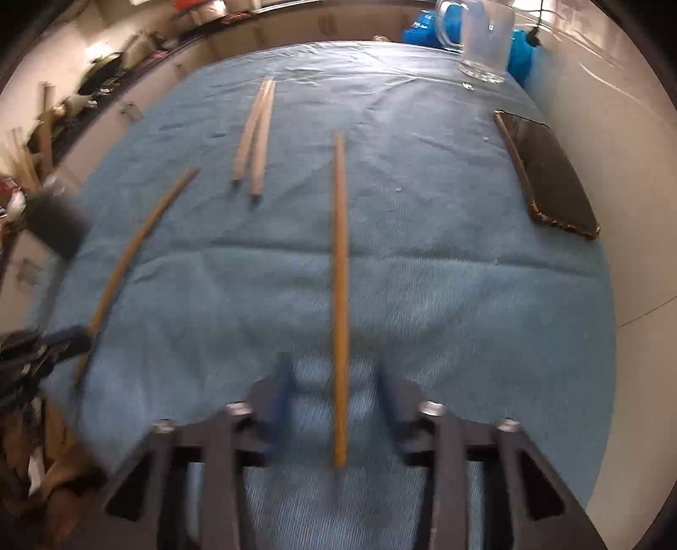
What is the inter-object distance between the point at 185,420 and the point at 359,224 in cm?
16.4

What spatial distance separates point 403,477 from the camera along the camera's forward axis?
0.336ft

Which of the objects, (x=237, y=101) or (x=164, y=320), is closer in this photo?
(x=164, y=320)

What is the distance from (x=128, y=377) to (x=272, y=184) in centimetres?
18.4

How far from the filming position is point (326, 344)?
0.134 metres

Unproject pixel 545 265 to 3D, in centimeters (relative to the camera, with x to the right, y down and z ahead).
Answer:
(14.3, -1.8, 13.2)

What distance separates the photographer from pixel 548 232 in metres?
0.140

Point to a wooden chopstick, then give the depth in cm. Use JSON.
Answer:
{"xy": [339, 288], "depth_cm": 14.4}

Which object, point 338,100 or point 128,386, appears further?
point 338,100

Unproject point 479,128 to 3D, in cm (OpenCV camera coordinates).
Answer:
(14.5, -16.2, 19.0)

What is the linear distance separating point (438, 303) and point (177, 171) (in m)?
0.271

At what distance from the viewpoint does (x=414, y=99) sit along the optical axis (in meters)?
0.216

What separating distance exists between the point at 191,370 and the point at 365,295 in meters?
0.114

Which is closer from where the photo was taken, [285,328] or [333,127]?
[285,328]

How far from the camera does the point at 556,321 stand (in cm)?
11.8

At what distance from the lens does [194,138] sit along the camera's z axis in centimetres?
23.9

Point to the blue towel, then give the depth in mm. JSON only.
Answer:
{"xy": [423, 275], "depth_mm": 142}

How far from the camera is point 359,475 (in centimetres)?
10.6

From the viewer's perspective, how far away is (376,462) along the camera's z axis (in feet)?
0.352
